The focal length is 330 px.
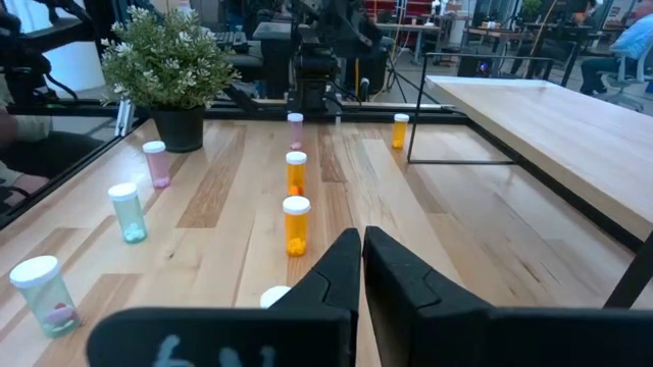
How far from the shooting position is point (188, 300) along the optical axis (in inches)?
11.56

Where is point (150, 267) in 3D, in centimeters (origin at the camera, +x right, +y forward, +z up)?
(-18.0, 32.6, -8.2)

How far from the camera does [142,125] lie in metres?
0.680

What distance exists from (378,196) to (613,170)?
27.9 centimetres

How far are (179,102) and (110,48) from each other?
0.116 m

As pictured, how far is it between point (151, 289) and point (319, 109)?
52.6 centimetres

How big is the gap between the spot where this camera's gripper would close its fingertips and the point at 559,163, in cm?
19.7

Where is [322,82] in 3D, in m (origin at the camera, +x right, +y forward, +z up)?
(-0.020, 0.710, 0.222)

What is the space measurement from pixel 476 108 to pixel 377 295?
0.323m

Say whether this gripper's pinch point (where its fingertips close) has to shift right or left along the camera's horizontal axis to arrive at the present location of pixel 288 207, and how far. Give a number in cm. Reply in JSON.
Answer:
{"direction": "left", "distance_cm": 5.4}

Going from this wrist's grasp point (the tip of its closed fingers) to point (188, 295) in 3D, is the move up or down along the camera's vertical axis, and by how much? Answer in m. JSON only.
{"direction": "down", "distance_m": 0.081}

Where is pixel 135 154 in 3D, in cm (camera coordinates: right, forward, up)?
(-33.2, 55.4, 5.2)

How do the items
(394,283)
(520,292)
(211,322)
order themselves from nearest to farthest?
(211,322)
(394,283)
(520,292)

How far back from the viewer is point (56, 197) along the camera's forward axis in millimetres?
427

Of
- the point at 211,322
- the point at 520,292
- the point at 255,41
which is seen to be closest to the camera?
the point at 211,322

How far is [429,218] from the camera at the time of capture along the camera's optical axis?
0.427 meters

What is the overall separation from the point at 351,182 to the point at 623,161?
322 mm

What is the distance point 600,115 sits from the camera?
35.6 cm

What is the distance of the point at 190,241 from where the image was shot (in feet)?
1.197

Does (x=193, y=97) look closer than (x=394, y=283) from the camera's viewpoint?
No

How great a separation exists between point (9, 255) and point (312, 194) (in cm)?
33.3

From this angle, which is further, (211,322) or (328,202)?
(328,202)

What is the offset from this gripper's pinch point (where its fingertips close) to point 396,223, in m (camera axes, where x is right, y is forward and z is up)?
(0.070, 0.305, -0.029)

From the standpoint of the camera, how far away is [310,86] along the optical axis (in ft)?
2.335

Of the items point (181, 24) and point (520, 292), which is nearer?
point (520, 292)

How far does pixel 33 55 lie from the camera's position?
0.662 metres

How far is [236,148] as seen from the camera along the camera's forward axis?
596 mm
